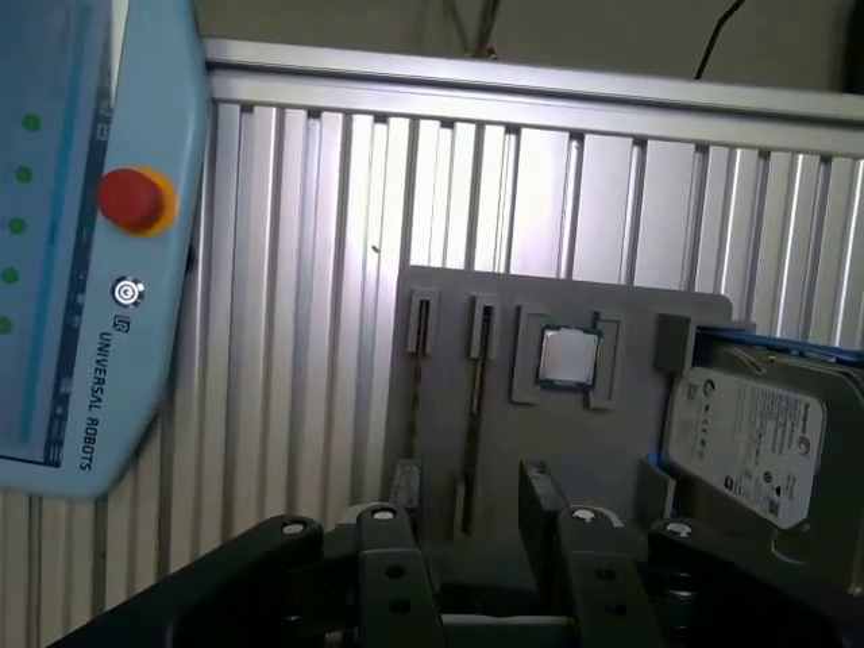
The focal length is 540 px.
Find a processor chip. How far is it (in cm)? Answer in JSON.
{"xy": [569, 355], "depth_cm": 31.4}
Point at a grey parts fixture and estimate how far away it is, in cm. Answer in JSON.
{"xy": [636, 303], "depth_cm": 32.4}
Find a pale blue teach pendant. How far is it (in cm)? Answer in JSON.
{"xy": [83, 230], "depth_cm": 28.6}
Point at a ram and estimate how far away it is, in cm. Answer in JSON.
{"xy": [474, 420], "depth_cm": 32.4}
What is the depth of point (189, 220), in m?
0.293
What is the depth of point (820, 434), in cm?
21.1
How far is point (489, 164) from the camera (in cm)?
32.2
